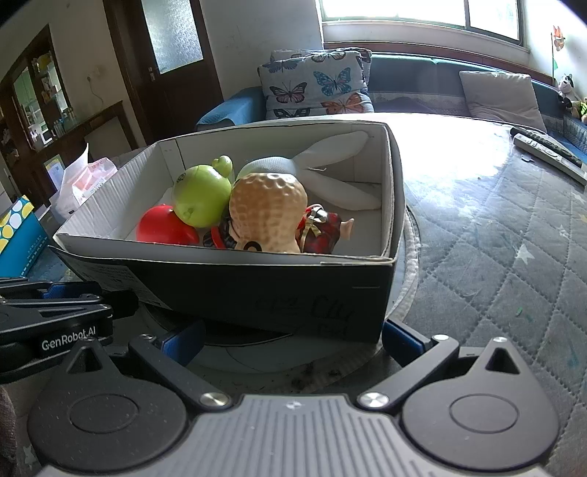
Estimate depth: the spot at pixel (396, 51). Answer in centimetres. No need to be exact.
152 centimetres

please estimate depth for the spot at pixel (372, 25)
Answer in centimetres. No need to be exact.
161 centimetres

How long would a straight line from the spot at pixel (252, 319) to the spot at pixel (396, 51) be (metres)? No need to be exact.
2.22 metres

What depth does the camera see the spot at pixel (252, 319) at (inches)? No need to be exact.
6 inches

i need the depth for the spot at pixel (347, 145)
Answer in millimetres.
235 millimetres

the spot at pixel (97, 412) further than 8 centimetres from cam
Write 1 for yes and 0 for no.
0

